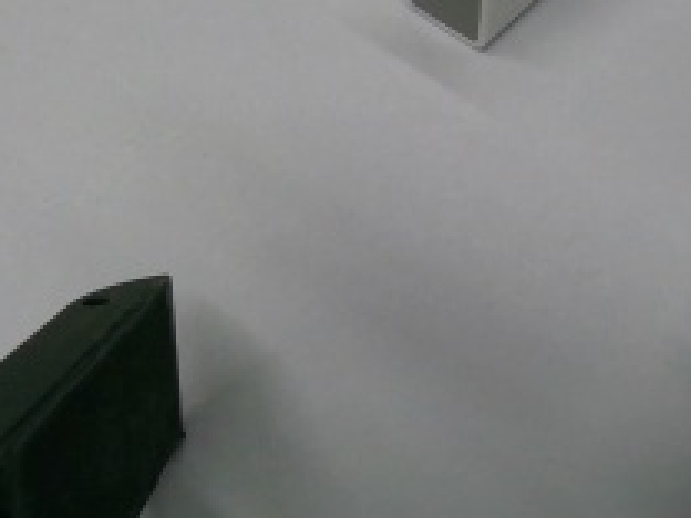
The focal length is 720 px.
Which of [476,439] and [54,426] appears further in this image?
[476,439]

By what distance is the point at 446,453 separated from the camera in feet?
0.318

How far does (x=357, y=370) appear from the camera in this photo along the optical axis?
0.340 feet

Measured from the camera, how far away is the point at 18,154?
12.8 cm

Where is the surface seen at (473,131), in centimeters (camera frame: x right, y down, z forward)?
(2.2, -2.2, 12.2)

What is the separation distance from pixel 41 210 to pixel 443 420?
0.073 metres

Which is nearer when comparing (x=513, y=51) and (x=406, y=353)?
(x=406, y=353)

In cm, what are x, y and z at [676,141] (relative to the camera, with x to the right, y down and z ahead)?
(5.6, -2.0, 11.8)

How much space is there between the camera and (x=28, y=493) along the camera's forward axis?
6.0 cm

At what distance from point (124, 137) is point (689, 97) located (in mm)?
99

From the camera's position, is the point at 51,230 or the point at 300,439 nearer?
the point at 300,439

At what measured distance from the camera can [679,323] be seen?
103 millimetres

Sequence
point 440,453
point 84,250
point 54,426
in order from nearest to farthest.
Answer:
point 54,426
point 440,453
point 84,250

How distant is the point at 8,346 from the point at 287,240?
0.043 metres

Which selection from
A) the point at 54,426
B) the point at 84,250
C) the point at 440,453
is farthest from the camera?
the point at 84,250

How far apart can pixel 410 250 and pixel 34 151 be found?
67mm

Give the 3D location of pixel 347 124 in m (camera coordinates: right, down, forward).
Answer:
(0.001, -0.023, 0.125)

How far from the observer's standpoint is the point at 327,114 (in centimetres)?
12.6

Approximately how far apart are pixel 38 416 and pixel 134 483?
2.0 centimetres

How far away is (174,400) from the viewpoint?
0.091m

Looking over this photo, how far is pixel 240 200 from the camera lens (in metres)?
0.119

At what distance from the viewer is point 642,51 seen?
0.419 ft

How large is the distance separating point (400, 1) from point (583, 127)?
0.044 meters
